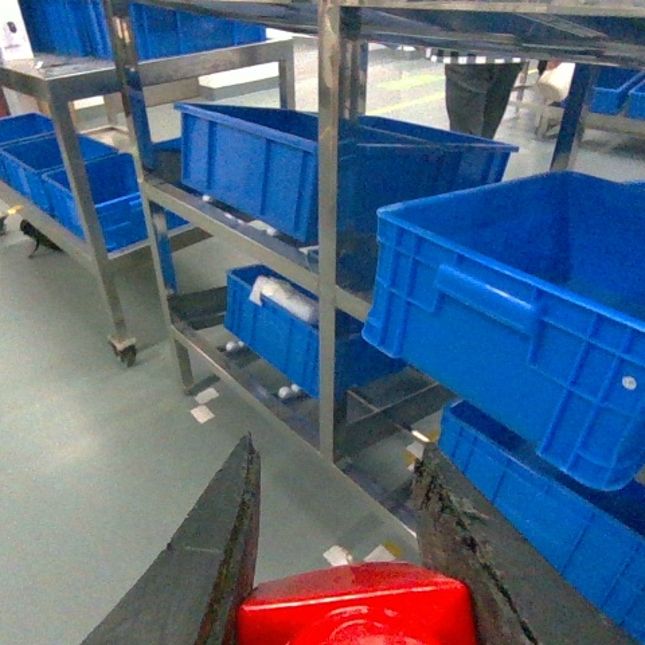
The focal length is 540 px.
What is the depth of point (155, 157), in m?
1.254
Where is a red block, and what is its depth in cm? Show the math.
Position in the image: (359, 609)
Edge pixels: (243, 602), (470, 602)
Span in the image = 470 - 243 = 227 px
Actual span ≈ 3.2 cm
Distance from the camera = focal length * actual span / span in the image = 540 * 3.2 / 227 = 7.6 cm
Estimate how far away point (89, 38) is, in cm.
165.6
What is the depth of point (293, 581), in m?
0.084
